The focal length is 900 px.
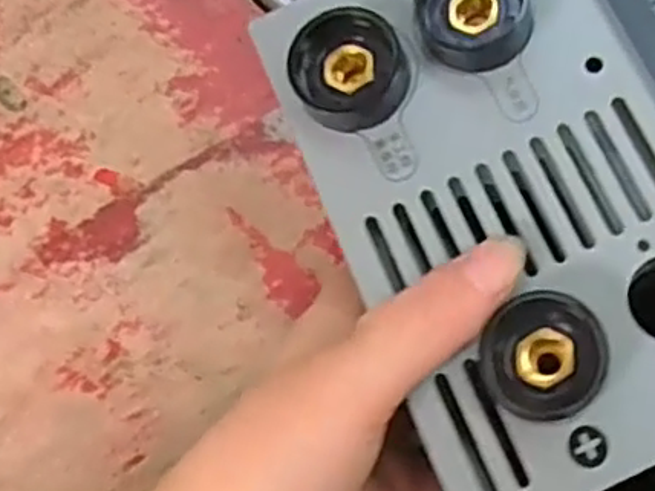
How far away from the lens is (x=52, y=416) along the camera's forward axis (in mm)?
339

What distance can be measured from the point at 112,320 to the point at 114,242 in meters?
0.03

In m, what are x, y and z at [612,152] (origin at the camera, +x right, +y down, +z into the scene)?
(0.074, -0.024, 0.223)

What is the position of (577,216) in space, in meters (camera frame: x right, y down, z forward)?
(0.064, -0.007, 0.222)

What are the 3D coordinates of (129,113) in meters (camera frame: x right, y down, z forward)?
(-0.076, -0.053, 0.378)

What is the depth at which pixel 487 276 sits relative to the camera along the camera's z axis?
21.3 cm

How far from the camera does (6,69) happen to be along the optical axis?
391 mm

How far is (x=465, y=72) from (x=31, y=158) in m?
0.20

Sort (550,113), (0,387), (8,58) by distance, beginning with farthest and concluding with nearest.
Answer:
(8,58)
(0,387)
(550,113)

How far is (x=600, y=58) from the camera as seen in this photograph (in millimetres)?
229

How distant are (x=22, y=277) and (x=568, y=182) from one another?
0.22 m

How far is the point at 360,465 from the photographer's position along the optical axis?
219mm

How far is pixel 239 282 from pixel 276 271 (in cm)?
1.4

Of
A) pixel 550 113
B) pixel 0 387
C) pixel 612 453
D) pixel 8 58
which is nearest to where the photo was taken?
pixel 612 453

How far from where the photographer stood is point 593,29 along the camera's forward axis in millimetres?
232

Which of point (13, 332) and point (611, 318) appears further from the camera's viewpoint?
point (13, 332)

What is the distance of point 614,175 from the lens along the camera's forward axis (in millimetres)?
222

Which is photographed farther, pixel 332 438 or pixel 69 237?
pixel 69 237

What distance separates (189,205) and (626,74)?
19.0 cm

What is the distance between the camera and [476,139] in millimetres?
234

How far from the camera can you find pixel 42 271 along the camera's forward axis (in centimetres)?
35.8

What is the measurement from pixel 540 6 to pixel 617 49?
0.080 feet

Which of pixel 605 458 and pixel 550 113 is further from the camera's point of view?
pixel 550 113
